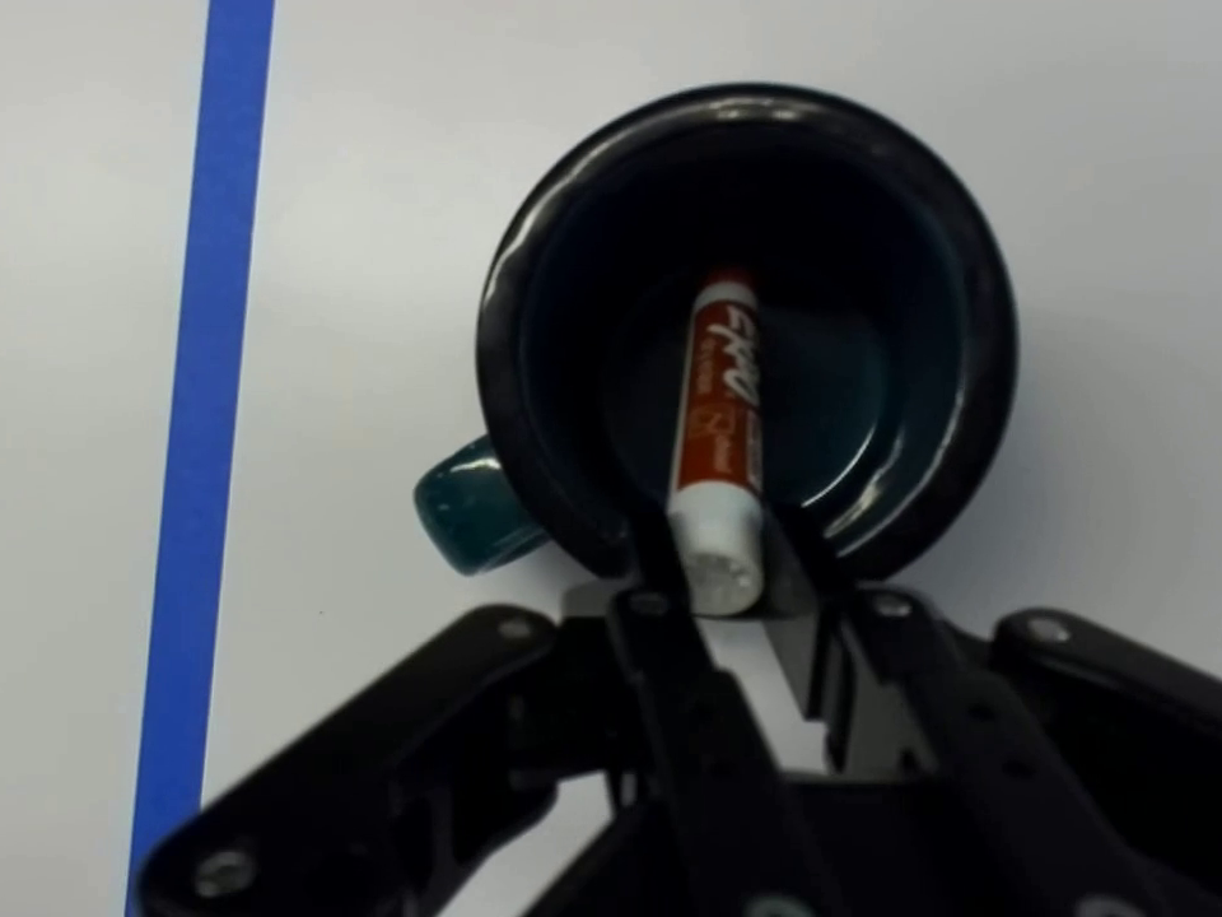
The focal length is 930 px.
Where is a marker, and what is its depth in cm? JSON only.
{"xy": [714, 504], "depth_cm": 16.8}
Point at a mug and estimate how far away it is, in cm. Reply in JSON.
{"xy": [765, 180], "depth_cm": 19.7}
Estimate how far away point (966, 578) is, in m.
0.254
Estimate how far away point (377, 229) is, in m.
0.292
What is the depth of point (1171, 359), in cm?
24.5
